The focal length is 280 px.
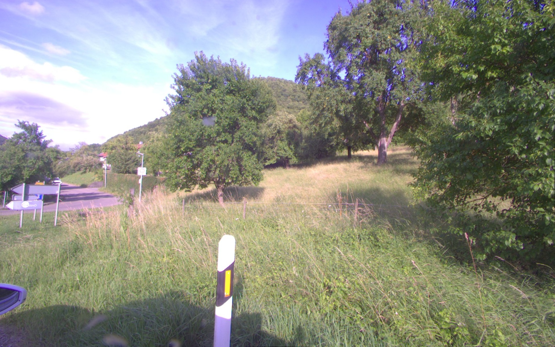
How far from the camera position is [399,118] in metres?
26.6

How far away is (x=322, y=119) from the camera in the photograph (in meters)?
26.1

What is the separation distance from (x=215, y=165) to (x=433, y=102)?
10.8 m

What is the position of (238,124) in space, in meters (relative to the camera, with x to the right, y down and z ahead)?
(-2.02, -2.72, 14.72)

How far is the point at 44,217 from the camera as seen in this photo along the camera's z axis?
1266cm

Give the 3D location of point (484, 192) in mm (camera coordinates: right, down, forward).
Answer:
(4427, 276, 6088)

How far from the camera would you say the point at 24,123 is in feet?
75.8

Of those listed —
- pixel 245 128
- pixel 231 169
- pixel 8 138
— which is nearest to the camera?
pixel 245 128

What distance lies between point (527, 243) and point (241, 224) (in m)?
5.85

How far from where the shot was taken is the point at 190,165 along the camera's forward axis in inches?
528

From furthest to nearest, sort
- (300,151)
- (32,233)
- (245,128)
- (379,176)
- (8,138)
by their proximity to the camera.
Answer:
(300,151) > (8,138) > (379,176) > (245,128) > (32,233)

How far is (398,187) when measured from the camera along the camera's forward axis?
48.9ft

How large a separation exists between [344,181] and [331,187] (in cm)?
92

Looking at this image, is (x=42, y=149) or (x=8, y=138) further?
(x=42, y=149)

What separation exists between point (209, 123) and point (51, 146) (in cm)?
2051

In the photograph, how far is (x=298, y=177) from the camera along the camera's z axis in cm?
2801

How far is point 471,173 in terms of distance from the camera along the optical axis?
169 inches

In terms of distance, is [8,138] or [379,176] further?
[8,138]

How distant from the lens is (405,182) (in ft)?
53.4

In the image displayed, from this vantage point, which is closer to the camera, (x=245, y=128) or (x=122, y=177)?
(x=245, y=128)

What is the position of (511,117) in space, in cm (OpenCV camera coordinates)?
(287, -72, 349)

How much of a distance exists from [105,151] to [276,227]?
6805 cm

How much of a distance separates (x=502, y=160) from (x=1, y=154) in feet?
99.7
